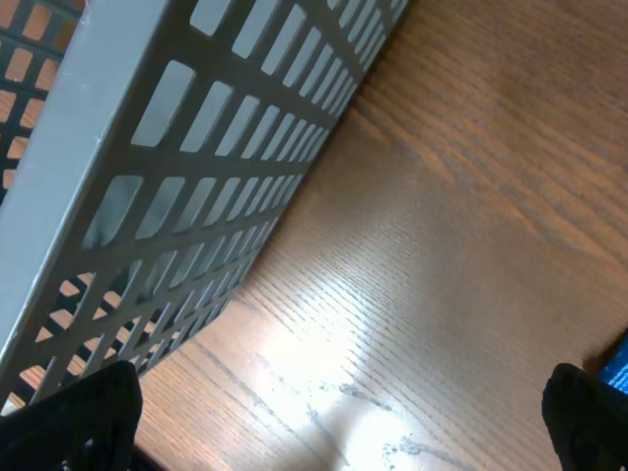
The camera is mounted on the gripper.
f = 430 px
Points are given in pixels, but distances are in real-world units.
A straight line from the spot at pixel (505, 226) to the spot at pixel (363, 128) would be 134 mm long.
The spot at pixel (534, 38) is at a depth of 293 mm.
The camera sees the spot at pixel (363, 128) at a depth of 338 mm.
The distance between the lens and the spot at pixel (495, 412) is 325 mm.
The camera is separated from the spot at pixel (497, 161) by 308 mm.
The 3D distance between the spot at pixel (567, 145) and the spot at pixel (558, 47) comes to 69 mm.
